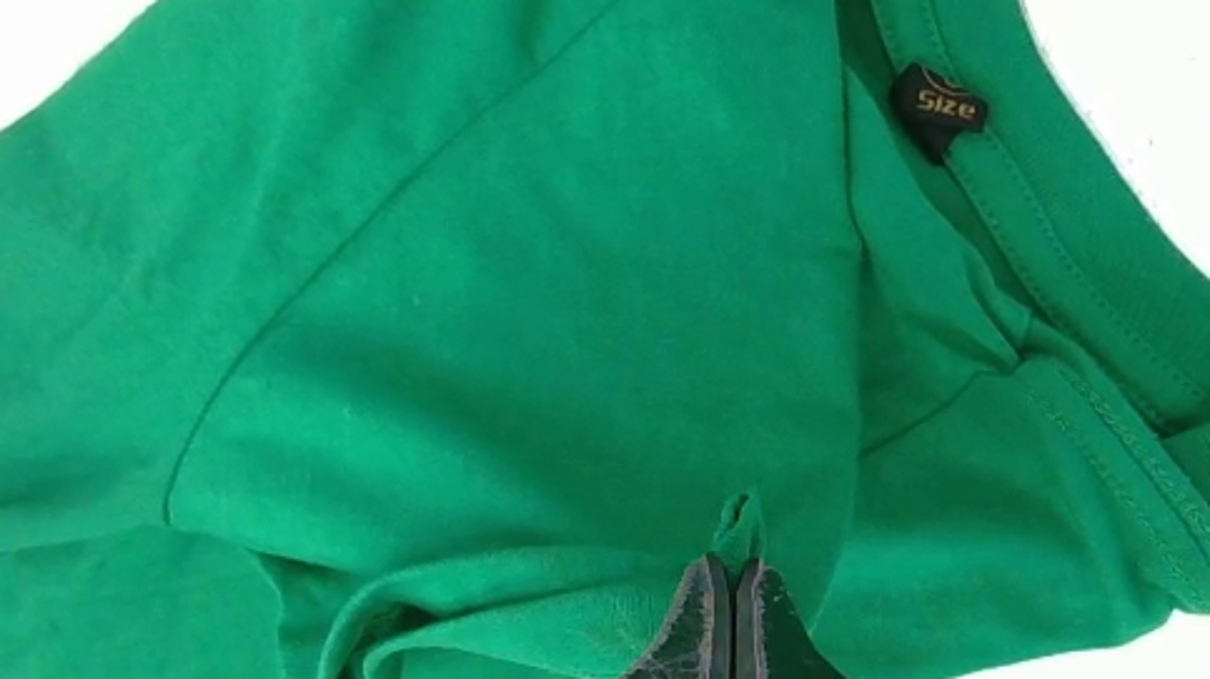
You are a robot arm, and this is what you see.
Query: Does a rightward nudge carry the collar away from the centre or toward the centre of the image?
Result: away from the centre
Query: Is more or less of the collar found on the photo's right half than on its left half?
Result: more
